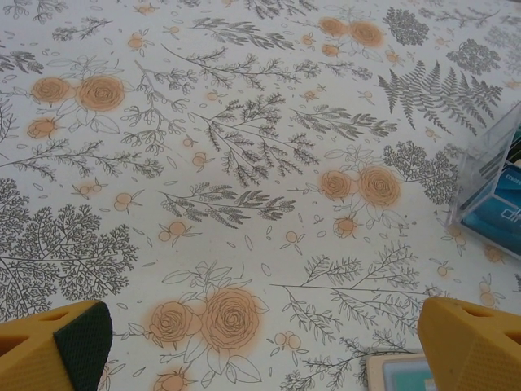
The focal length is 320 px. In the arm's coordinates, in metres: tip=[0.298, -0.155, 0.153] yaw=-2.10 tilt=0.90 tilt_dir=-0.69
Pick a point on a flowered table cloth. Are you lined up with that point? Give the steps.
Flowered table cloth: pixel (230, 170)
Going straight down, the gripper lands at: (225, 333)
Offset right in the picture ≈ 0.000 m
Offset up in the picture ≈ 0.127 m
Picture right, in the arm's axes = (cos(yaw), sin(yaw)) = (cos(-2.10), sin(-2.10)) = (-0.505, -0.863)
Picture up, in the arm's axes = (-sin(yaw), cos(yaw)) = (0.863, -0.505)
Move = offset right × picture right + offset up × picture up = 0.000 × (-0.505, -0.863) + 0.127 × (0.863, -0.505) = (0.110, -0.064) m
Target = tip + move = (0.298, -0.155) + (0.110, -0.064) = (0.408, -0.219) m
Length of the move = √(0.110² + (-0.064)²) = 0.127 m
Lined up (within 0.02 m)? 0.127 ≥ 0.02, so no
